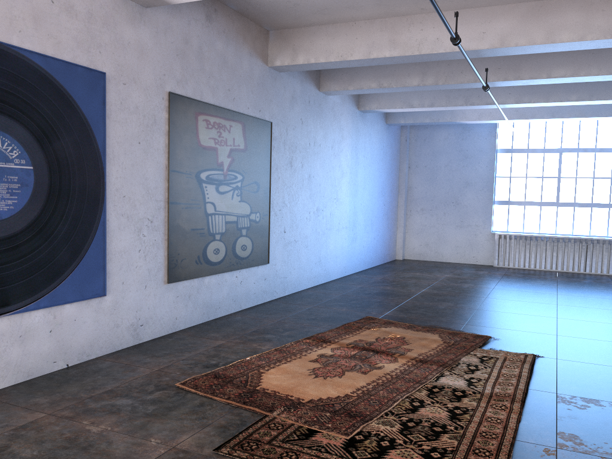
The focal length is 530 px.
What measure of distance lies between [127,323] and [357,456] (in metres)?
3.16

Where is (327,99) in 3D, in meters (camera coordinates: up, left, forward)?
(2.59, 0.02, 9.68)

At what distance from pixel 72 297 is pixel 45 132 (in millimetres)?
1460

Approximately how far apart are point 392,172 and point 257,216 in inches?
268

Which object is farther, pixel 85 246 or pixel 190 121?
pixel 190 121

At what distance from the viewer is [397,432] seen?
358cm

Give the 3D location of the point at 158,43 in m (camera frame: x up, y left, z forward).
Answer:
(2.08, 1.80, 5.59)

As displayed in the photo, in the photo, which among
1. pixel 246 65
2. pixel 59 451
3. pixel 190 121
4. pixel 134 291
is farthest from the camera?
pixel 246 65

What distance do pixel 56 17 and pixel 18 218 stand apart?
173 centimetres

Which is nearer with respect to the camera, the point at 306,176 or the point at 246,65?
the point at 246,65

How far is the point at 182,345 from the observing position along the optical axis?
18.3 ft

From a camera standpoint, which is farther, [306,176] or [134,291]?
[306,176]

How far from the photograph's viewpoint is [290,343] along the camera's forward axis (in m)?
5.64

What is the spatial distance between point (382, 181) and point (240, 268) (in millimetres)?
6462

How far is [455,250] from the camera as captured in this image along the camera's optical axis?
14058 mm

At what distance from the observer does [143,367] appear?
190 inches

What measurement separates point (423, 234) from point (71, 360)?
10833mm

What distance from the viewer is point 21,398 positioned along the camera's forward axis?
4.01 meters

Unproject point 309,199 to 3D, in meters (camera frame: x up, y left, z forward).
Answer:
(0.73, 0.34, 9.21)

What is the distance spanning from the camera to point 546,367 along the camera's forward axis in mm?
5184

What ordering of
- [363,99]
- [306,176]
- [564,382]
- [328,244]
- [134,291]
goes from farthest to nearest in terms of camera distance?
[363,99], [328,244], [306,176], [134,291], [564,382]

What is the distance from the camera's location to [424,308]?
312 inches

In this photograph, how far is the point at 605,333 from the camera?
664cm
